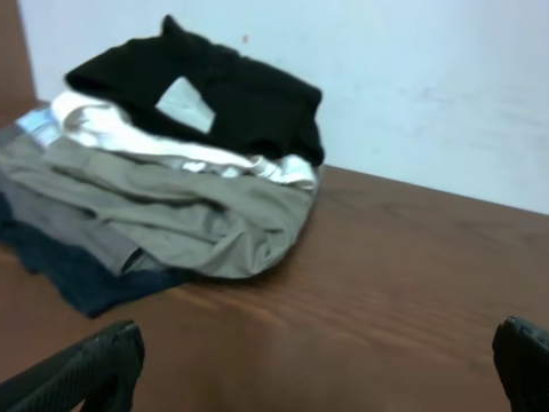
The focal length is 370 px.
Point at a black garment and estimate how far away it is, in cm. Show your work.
Position in the image: (263, 102)
Edge pixels: (109, 50), (323, 154)
Apparent size = √((323 - 109)² + (154 - 50)²) = 238 px
Real size ≈ 23.2 cm
Depth = focal length · real size / apparent size = 370 · 23.2 / 238 = 36.1 cm
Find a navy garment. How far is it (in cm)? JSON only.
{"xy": [95, 291], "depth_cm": 28.9}
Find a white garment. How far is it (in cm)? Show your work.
Position in the image: (93, 121)
Edge pixels: (51, 110), (315, 186)
Apparent size = √((315 - 51)² + (186 - 110)²) = 275 px
Real size ≈ 24.5 cm
Depth = focal length · real size / apparent size = 370 · 24.5 / 275 = 33.0 cm
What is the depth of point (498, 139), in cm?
57.1
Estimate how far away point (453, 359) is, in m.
0.319
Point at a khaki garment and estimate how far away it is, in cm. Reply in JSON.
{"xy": [215, 223], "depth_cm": 30.0}
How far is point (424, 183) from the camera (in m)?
0.621
